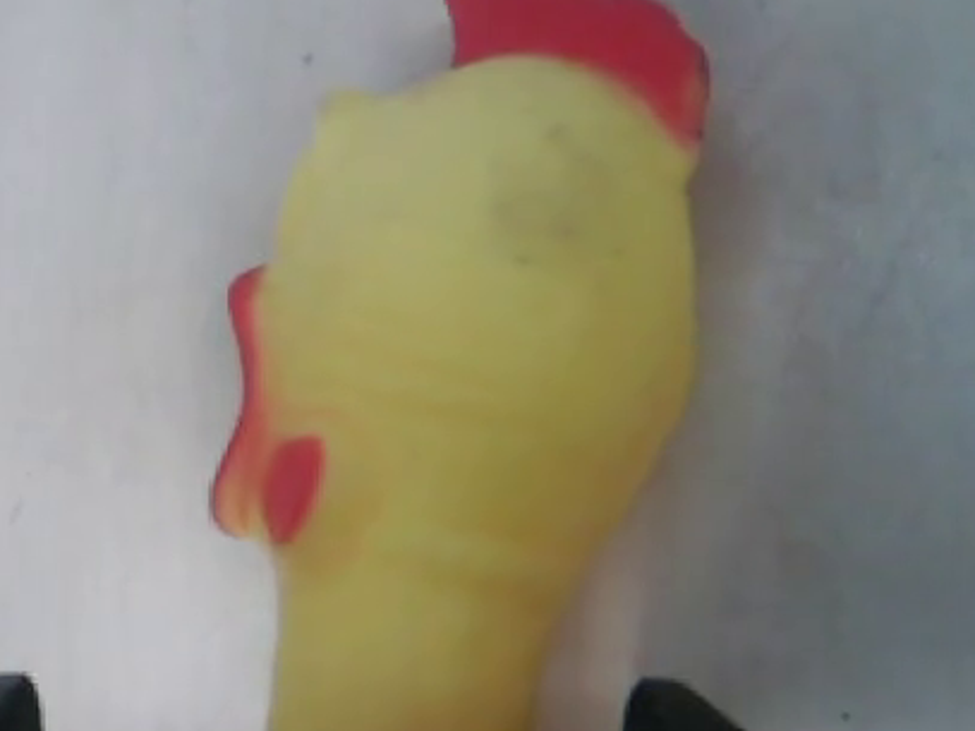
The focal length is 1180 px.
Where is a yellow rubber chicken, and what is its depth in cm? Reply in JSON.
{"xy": [465, 317], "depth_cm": 10.4}
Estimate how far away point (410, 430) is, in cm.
10.5
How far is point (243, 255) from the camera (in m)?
0.158
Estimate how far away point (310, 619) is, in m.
0.110
